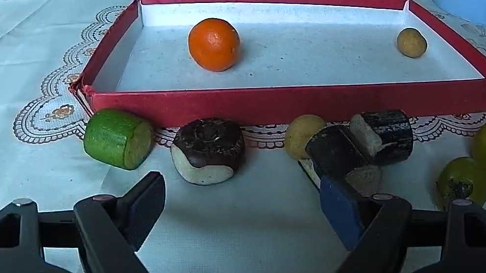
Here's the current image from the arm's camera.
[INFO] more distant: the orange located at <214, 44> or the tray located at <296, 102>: orange
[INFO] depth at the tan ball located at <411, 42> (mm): 323
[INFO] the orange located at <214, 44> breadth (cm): 4.2
